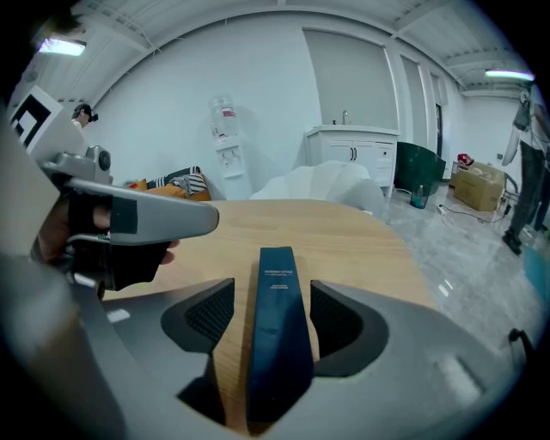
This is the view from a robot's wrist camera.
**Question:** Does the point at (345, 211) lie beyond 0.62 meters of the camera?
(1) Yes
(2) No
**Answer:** (2)

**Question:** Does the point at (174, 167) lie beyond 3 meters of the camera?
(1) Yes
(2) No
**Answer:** (2)

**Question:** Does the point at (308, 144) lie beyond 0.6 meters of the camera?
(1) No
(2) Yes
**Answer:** (2)

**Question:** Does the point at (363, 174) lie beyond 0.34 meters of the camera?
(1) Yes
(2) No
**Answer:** (1)

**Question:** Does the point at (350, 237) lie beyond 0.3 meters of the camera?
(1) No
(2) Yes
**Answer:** (1)

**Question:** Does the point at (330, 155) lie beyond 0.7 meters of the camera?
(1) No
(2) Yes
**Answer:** (2)

